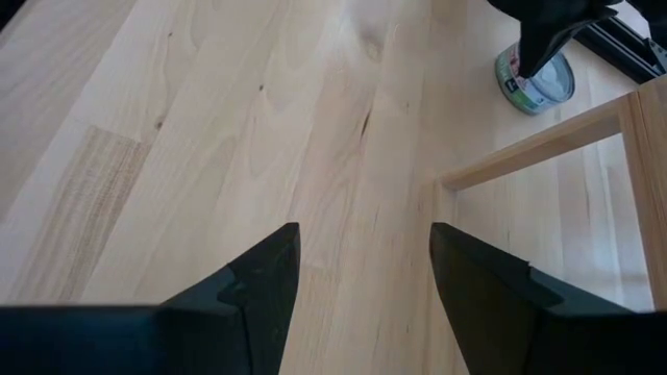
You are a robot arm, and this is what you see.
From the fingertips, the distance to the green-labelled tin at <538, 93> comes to 353 millimetres.
